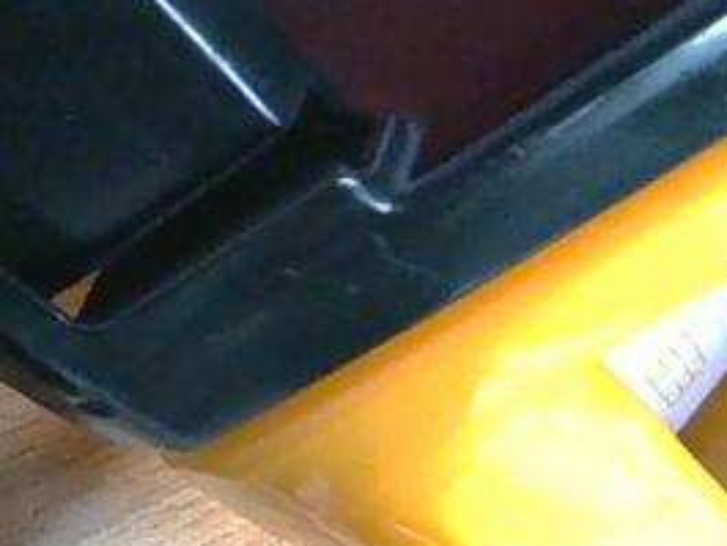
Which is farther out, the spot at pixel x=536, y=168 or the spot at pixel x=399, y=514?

the spot at pixel x=399, y=514

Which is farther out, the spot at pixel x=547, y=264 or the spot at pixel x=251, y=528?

the spot at pixel x=251, y=528

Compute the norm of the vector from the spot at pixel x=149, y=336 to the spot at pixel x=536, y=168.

around 1.0 inches

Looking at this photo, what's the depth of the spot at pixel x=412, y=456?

around 3.2 inches

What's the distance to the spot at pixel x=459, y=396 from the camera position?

around 3.0 inches

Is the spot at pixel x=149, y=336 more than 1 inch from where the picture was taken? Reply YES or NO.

YES

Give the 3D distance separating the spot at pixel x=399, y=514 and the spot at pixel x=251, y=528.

around 1.7 inches

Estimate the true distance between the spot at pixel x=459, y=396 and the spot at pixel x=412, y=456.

around 0.3 inches

